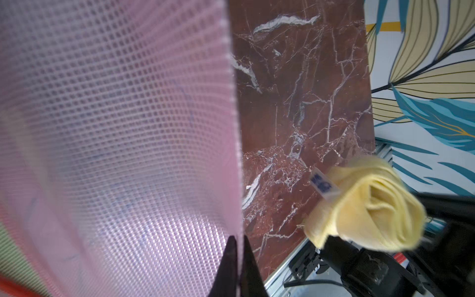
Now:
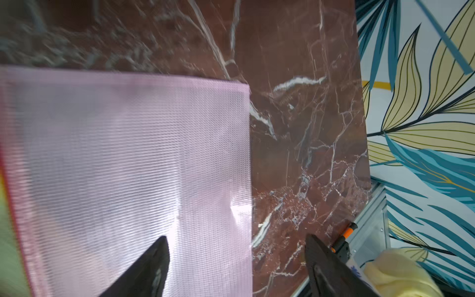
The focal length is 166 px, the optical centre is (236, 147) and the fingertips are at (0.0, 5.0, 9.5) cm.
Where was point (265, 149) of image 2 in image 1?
[247, 103]
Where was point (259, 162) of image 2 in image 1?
[242, 118]
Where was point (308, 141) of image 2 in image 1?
[300, 95]
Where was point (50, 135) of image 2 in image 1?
out of view
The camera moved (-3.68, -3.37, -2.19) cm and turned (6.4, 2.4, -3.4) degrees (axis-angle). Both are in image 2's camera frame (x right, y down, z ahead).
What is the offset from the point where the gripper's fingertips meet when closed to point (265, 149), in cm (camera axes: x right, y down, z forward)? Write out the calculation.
In image 1: (247, 103)
Lens distortion: small, but non-square pixels can throw off triangulation
Depth by eye: about 26.4 cm
Right of the camera = (x - centre x) * depth / focal length = (265 - 236) * 26.4 / 166 = 4.6 cm
Down from the camera = (y - centre y) * depth / focal length = (149 - 147) * 26.4 / 166 = 0.3 cm
From the fingertips = (right, down, depth) - fingertips = (4.6, 0.3, 26.4) - (0.0, 5.0, 9.5) = (4.6, -4.7, 16.9) cm
If I closed now, would that point be between the fingertips? no
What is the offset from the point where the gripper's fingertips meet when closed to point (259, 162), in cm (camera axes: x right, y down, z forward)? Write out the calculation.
In image 1: (242, 118)
Lens distortion: small, but non-square pixels can throw off triangulation
Depth by eye: about 26.2 cm
Right of the camera: about 3.7 cm
Down from the camera: about 2.2 cm
From the fingertips = (right, down, depth) - fingertips = (3.7, 2.2, 26.2) - (0.0, 5.0, 9.5) = (3.7, -2.8, 16.7) cm
If I closed now, would that point be between the fingertips? no
